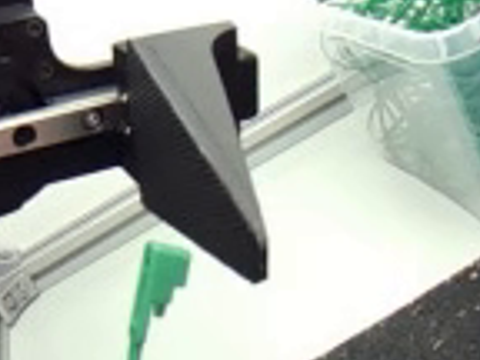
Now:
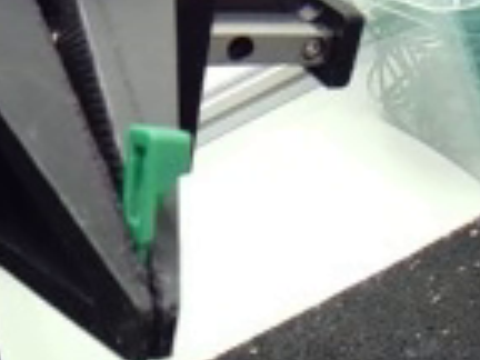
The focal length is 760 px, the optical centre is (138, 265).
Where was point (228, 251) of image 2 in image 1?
[238, 302]
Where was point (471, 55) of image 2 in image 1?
[463, 99]
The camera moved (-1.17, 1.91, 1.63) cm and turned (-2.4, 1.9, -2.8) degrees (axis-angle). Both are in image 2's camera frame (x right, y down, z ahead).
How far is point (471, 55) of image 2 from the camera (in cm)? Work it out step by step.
Match in image 1: (463, 99)
Lens distortion: too large to triangulate
Depth by eye ≈ 42.2 cm
